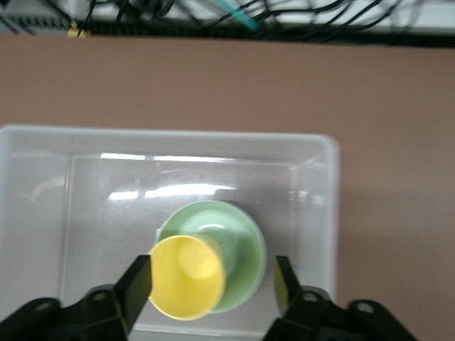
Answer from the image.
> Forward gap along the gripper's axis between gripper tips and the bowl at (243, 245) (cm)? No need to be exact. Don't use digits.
Seventeen centimetres
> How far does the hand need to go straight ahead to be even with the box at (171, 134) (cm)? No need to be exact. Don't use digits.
Eleven centimetres
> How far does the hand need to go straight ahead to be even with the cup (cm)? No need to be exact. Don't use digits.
Fourteen centimetres
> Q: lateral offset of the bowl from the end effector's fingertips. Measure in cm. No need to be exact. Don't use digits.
Right three centimetres
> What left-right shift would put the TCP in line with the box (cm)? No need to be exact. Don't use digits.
Left five centimetres
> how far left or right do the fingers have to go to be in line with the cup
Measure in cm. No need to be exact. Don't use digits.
Left four centimetres
